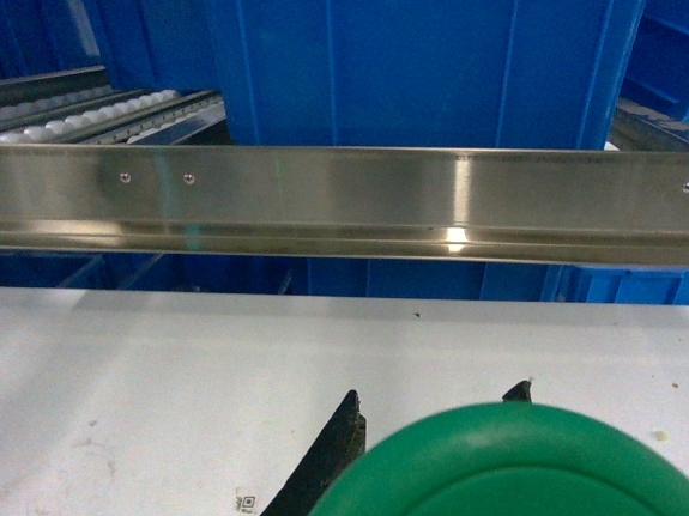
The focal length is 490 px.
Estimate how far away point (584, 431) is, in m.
0.070
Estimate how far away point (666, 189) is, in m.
0.382
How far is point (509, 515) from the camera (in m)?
0.063
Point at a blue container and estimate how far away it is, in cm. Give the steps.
Pixel: (328, 72)
Edge pixels: (219, 74), (622, 74)
Span in the image = 622 − 219 = 403 px
Actual span ≈ 31.2 cm
Distance from the camera = focal length × actual span / span in the image = 490 × 31.2 / 403 = 37.9 cm
